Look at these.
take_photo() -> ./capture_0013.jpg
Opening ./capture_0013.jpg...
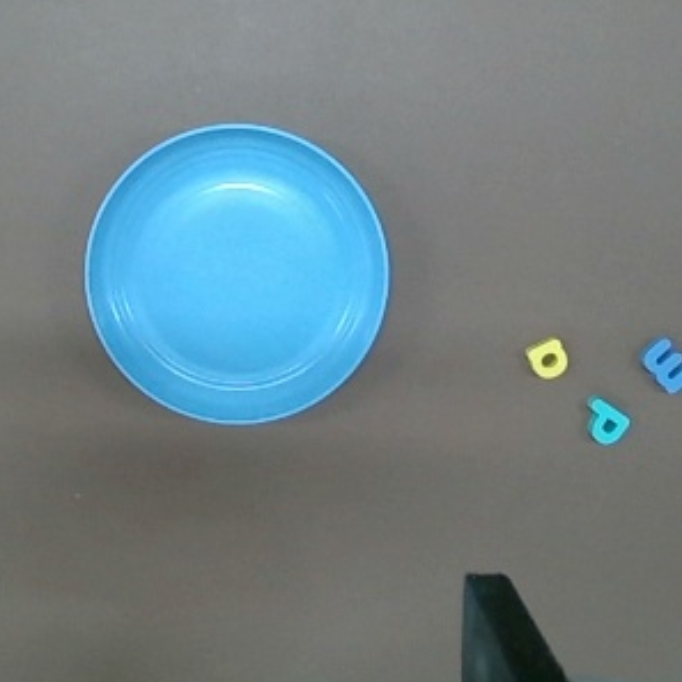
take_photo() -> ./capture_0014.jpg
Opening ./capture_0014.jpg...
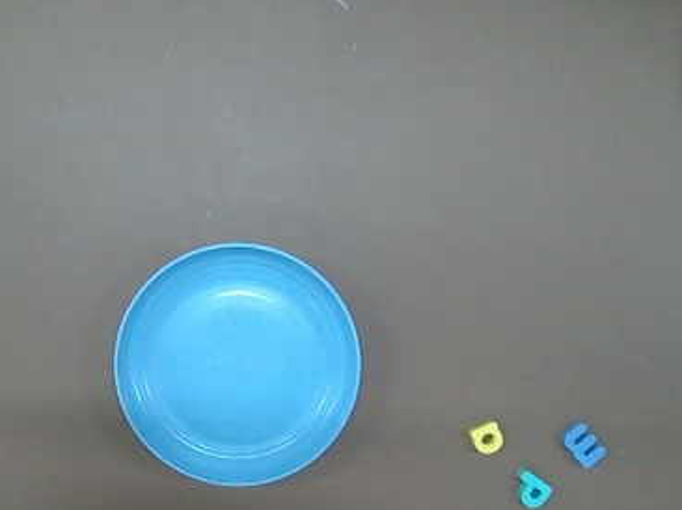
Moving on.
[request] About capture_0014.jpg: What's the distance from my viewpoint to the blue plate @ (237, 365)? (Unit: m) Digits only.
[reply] 0.601
